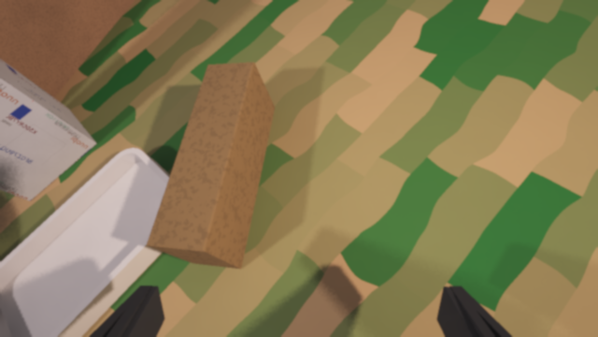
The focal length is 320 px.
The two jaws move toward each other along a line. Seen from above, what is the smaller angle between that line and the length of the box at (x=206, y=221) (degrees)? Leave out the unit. 82
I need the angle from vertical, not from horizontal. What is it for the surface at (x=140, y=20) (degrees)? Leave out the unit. 90
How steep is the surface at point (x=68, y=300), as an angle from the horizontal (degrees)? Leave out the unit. 0
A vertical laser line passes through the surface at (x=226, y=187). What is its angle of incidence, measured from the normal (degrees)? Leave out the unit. 89
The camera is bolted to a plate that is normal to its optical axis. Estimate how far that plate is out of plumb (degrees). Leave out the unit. 60
